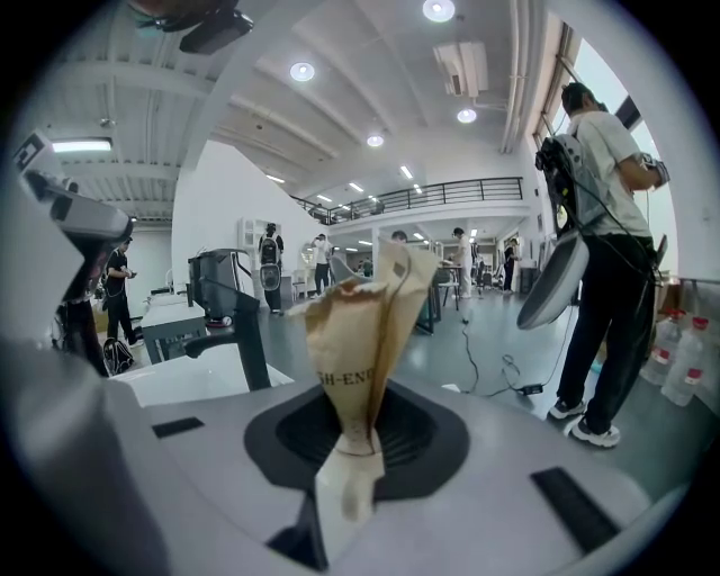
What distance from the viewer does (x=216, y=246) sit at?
2606 millimetres

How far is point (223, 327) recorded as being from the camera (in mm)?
1844

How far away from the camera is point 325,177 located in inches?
263.78

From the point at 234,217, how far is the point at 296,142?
4.710 metres

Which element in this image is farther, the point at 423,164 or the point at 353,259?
the point at 353,259

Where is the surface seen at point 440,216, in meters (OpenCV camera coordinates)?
(2.414, -2.235, 4.869)

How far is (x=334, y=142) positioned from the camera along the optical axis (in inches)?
213.47

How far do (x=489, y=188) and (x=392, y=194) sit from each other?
11.010ft

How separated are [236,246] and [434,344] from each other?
381.5cm

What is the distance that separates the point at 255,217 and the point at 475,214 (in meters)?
5.866

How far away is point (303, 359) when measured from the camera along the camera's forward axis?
128.2 cm

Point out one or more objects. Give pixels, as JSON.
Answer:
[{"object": "brown paper packet", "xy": [366, 327]}]

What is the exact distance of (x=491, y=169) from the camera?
4.033 meters

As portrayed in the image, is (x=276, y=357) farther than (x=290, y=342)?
No

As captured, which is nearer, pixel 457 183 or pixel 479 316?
pixel 479 316

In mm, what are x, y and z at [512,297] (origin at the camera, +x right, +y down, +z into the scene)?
(3535, 232, 3299)

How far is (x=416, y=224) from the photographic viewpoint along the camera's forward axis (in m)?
5.505

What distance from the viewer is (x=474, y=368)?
1021 millimetres
